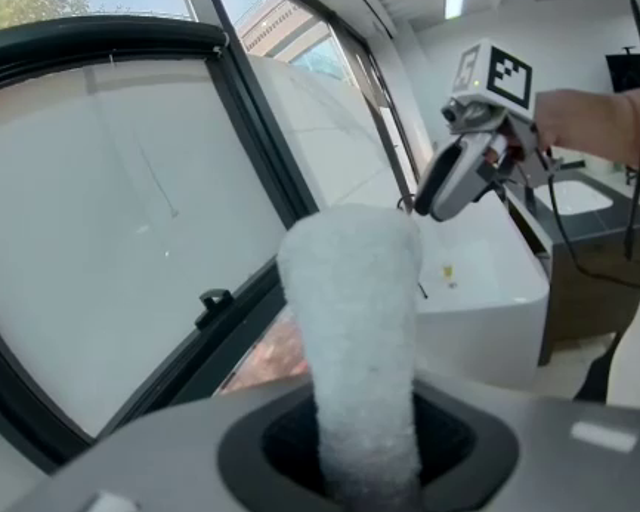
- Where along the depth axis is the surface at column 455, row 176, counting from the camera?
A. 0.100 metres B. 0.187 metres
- B
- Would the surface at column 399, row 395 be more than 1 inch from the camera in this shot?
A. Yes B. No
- A
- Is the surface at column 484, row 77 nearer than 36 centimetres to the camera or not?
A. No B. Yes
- B
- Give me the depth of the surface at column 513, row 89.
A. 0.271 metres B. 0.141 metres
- B
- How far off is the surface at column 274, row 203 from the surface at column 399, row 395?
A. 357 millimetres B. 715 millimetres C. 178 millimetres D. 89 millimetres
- B
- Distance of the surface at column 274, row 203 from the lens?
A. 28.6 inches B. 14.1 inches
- A
